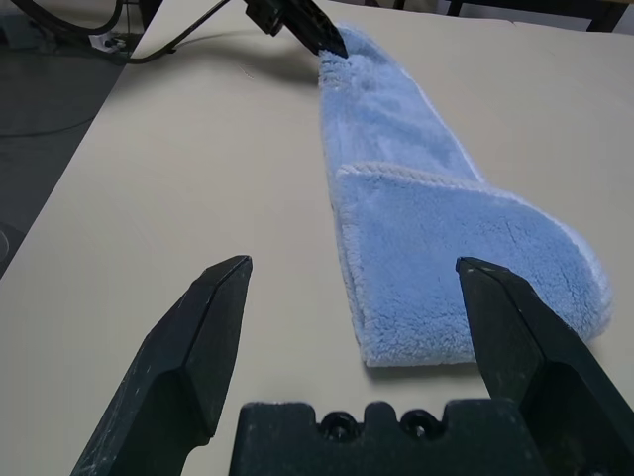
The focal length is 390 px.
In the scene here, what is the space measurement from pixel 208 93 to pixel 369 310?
0.868 ft

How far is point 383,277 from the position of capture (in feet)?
0.684

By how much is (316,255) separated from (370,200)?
0.162 ft

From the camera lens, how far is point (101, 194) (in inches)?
9.79

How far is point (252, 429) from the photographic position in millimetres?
62

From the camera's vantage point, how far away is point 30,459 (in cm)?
14.7

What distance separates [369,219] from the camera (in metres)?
0.238

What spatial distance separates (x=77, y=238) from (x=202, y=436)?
0.180 meters

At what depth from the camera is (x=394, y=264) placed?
215mm

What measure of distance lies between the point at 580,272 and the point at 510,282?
14.8cm

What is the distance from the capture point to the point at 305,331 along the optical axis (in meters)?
0.201

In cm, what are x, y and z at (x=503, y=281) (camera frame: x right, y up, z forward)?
(4.9, -1.1, 9.9)

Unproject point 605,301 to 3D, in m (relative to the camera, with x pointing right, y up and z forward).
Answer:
(0.156, -0.034, 0.207)

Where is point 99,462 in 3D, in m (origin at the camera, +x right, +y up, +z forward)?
(-0.033, -0.035, 0.060)

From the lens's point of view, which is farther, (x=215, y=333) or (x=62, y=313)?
(x=62, y=313)

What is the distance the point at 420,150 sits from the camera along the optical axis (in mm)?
325

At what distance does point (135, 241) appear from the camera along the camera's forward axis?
226mm

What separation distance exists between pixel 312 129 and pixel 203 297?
27.0 cm

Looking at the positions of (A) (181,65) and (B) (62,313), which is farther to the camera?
(A) (181,65)

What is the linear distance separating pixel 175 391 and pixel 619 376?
0.780 ft

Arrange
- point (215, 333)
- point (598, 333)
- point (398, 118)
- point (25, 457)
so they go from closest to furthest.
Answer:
point (215, 333)
point (25, 457)
point (598, 333)
point (398, 118)

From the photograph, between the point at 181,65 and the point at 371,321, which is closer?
the point at 371,321

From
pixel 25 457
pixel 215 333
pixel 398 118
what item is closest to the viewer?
pixel 215 333
